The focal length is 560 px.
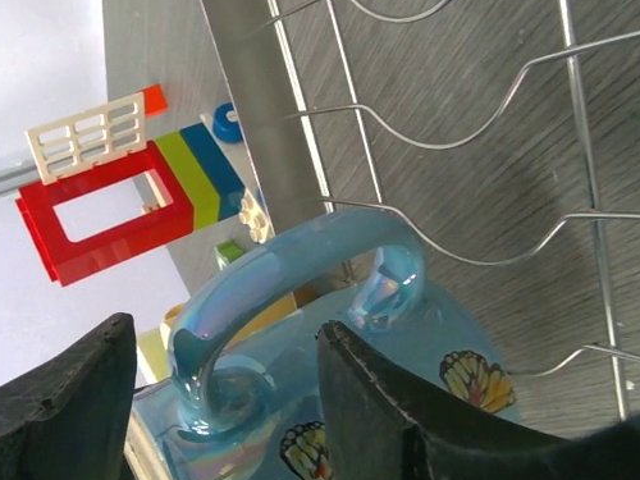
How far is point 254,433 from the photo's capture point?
15.3cm

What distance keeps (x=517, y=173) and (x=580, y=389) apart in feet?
0.296

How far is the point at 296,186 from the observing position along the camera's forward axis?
23.8cm

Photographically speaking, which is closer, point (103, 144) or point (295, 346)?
point (295, 346)

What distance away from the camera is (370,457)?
0.304 ft

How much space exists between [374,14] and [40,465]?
0.222m

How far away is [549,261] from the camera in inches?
8.74

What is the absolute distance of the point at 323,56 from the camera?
29.2 centimetres

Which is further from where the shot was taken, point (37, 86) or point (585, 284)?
point (37, 86)

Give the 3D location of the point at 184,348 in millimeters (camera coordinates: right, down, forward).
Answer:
(-37, 29, 145)

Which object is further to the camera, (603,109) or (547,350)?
(547,350)

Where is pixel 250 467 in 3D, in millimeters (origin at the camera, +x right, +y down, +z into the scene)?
(-19, 63, 148)

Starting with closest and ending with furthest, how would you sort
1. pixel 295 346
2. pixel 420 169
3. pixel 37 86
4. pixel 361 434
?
pixel 361 434, pixel 295 346, pixel 420 169, pixel 37 86

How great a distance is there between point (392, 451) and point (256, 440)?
0.270 feet

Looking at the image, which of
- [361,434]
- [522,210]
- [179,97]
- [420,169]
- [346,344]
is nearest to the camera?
[361,434]

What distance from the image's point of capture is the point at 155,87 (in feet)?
1.756

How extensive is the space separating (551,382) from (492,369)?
70 mm

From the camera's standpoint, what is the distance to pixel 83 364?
102 millimetres

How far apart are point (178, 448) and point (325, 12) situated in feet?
0.708

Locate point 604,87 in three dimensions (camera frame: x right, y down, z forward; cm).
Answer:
(8.3, -4.5, 18.0)

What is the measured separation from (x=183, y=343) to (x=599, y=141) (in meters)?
0.143

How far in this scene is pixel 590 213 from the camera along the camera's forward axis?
19.3 centimetres

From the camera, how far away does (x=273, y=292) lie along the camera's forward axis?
5.85 inches
